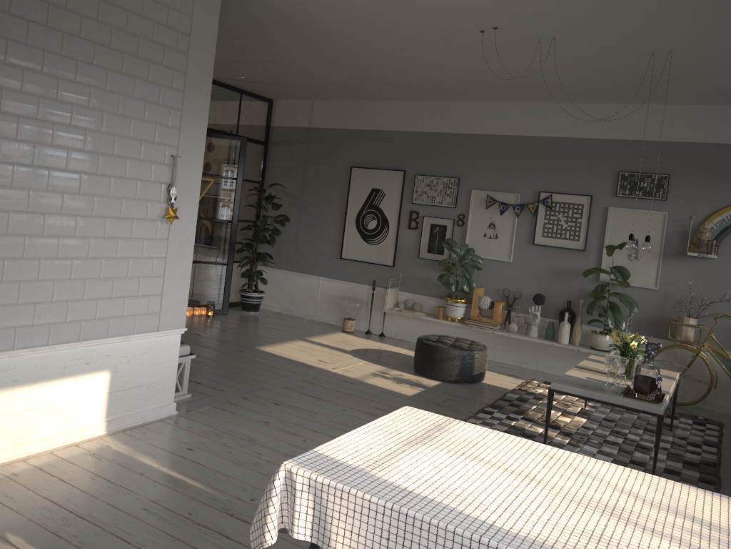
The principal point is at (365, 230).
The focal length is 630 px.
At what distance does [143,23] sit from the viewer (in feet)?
12.3

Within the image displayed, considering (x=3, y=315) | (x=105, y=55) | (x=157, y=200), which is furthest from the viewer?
(x=157, y=200)

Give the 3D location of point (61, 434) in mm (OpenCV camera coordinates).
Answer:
(-1729, 1154, 3594)

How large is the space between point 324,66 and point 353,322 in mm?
3202

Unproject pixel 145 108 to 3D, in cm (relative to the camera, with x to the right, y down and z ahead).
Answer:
(-133, -74, 383)

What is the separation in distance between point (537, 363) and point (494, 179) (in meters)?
2.16

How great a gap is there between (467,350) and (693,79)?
3.13 metres

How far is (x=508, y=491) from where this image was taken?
5.84 feet

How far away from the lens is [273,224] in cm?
853

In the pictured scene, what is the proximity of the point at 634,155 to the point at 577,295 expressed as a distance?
161 cm

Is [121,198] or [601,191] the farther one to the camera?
[601,191]

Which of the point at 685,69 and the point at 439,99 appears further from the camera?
the point at 439,99

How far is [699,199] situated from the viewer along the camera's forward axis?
250 inches

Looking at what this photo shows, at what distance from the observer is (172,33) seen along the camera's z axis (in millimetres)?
3929

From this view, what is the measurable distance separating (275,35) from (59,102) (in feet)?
8.68

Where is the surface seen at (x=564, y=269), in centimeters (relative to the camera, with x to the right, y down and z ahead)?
(220, 42, 699)

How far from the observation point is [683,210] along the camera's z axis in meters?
6.42

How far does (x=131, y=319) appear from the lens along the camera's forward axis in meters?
3.91

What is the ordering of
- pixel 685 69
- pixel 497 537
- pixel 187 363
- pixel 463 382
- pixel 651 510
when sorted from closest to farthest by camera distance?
pixel 497 537
pixel 651 510
pixel 187 363
pixel 685 69
pixel 463 382

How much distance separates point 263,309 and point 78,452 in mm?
5427

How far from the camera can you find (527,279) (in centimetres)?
720

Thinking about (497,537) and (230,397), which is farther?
(230,397)

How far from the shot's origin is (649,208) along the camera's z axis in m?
6.58
